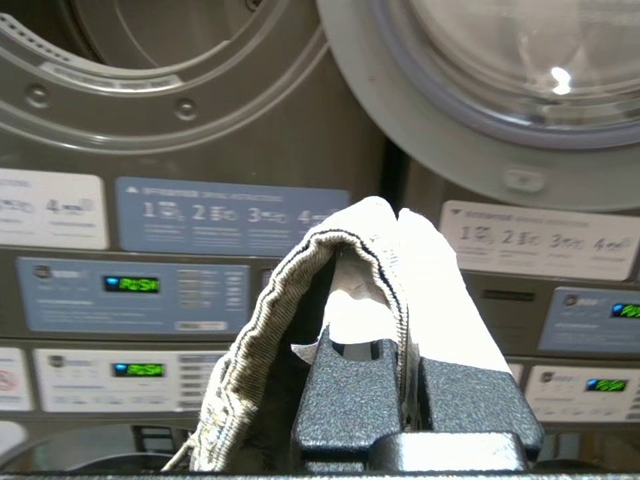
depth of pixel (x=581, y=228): 56.0 cm
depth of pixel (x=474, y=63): 40.5 cm
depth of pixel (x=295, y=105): 52.4 cm
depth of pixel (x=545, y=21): 40.3 cm
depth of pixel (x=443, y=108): 40.6 cm
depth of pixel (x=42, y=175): 52.8 cm
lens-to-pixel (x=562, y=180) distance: 38.6 cm
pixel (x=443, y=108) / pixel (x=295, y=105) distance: 19.3 cm
